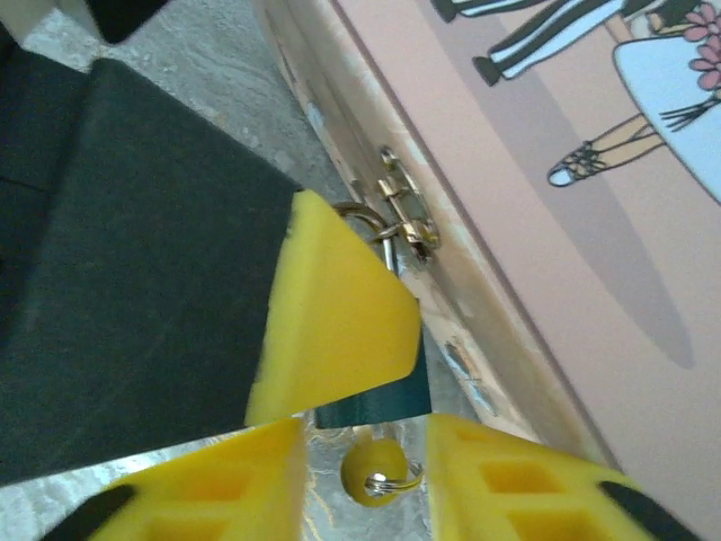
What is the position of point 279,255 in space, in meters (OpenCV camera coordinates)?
(-0.012, -0.002, 0.065)

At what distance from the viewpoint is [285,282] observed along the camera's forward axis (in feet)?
0.211

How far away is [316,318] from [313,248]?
1.1 cm

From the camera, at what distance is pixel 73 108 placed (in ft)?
0.211

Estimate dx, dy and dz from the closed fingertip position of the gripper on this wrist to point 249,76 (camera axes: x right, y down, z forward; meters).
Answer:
(-0.050, -0.120, 0.097)

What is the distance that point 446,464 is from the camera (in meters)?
0.071

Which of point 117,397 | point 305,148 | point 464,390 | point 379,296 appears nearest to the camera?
point 117,397

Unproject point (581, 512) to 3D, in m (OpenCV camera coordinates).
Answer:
(0.029, 0.032, 0.058)

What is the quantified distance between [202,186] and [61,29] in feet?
0.666

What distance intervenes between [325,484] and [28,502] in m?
0.116

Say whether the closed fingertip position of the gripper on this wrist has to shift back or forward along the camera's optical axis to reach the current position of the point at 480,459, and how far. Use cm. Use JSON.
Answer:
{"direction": "back", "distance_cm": 2.2}

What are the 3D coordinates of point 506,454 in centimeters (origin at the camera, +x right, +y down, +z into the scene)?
(2.4, 3.0, 7.2)

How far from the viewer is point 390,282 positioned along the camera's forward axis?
8.0cm

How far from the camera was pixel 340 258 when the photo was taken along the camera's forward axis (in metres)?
0.071

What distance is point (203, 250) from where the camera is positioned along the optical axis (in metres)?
0.061

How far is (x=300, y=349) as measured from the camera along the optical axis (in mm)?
64

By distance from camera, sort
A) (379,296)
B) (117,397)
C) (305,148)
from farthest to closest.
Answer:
1. (305,148)
2. (379,296)
3. (117,397)

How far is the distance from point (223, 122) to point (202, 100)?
1.4cm

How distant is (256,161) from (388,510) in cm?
14.4

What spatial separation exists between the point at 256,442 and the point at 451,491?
0.115 feet

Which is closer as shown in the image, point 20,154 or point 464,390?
point 20,154

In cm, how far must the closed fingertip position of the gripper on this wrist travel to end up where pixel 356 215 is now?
4.9

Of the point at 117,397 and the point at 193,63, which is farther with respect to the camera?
the point at 193,63

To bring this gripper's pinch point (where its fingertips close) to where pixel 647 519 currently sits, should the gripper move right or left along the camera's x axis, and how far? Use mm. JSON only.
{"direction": "right", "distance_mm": 35}

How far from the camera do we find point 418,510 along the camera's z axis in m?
0.161

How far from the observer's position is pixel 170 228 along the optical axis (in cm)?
6.1

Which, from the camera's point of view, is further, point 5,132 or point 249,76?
point 249,76
